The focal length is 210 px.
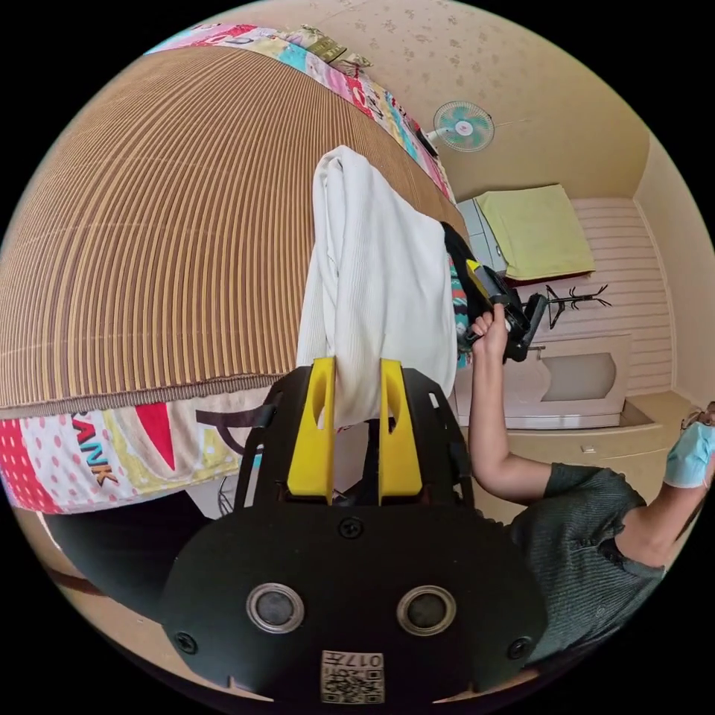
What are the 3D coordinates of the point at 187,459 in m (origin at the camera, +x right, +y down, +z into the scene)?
(-0.170, 0.091, 0.150)

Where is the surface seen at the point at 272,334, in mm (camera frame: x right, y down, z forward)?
(-102, -35, 226)

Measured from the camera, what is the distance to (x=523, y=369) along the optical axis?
198.7 centimetres

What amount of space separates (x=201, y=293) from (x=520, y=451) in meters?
1.887

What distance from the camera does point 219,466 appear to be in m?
0.181

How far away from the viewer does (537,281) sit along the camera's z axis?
5.517 ft

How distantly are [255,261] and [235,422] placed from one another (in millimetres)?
181

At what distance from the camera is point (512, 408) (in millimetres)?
2124

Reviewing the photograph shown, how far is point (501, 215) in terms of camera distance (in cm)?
154.3

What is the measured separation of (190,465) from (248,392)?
0.332 ft

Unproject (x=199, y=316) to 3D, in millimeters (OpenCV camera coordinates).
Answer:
(-161, -49, 168)

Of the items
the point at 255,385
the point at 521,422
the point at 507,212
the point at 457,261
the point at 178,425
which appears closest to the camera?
the point at 178,425

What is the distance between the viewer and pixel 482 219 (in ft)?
5.467

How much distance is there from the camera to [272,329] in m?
0.226

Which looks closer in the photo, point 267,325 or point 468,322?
point 267,325

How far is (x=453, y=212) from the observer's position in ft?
3.019

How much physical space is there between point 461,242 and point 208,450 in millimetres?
752

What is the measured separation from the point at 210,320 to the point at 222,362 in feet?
0.146

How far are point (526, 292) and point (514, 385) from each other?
1.083 metres

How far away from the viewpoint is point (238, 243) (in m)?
0.192

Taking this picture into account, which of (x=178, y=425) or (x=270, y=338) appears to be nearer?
(x=178, y=425)

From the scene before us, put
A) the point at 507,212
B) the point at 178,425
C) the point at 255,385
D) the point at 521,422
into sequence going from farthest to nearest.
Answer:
the point at 521,422
the point at 507,212
the point at 255,385
the point at 178,425

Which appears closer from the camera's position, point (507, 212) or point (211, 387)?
point (211, 387)
